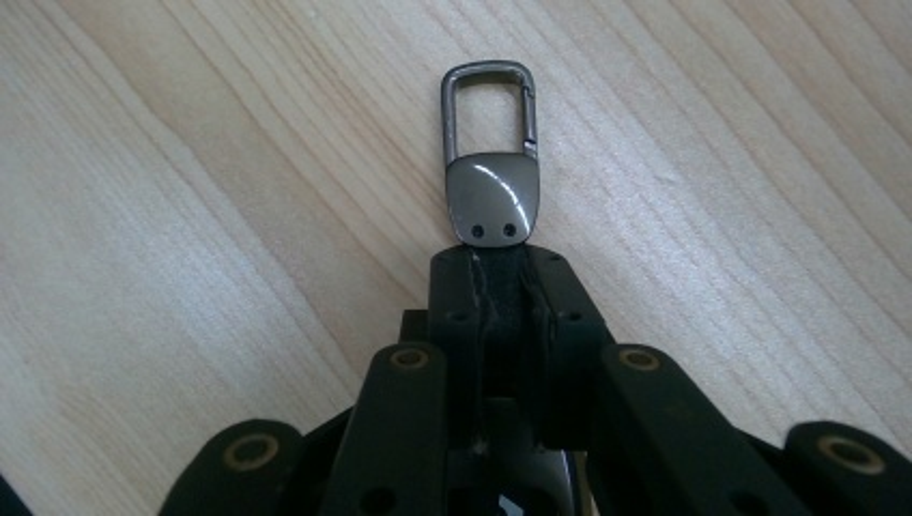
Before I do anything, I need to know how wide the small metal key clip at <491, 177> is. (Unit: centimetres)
1.9 cm
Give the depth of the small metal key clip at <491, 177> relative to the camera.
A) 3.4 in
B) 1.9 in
A) 3.4 in
